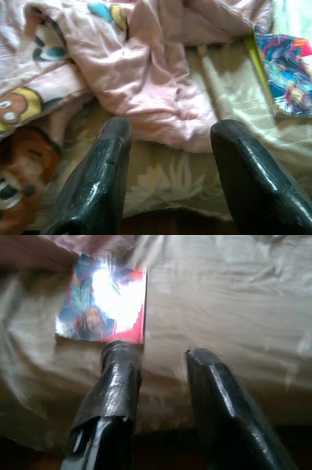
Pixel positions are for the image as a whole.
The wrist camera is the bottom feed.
Input: Could you estimate how far the spot at pixel <258, 332> is from the camera (cm)?
Output: 38.8cm from the camera.
Input: i need the depth for the book @ <105, 301>
Report lengths in cm.
Output: 38.3cm.
Input: Is the spot at pixel <149, 292> more than 20cm from where the picture was taken? Answer yes or no.
Output: Yes.
Input: What distance is the spot at pixel <158, 314> from the camera at (cm)?
Output: Depth: 39.1cm.
Input: How far is the spot at pixel <33, 367> from the book @ <105, 301> (cm)?
Output: Somewhere around 17.2cm.
Input: I want to know how far the spot at pixel <195, 266> is from the camera. Report lengths in cm.
Output: Somewhere near 51.1cm.
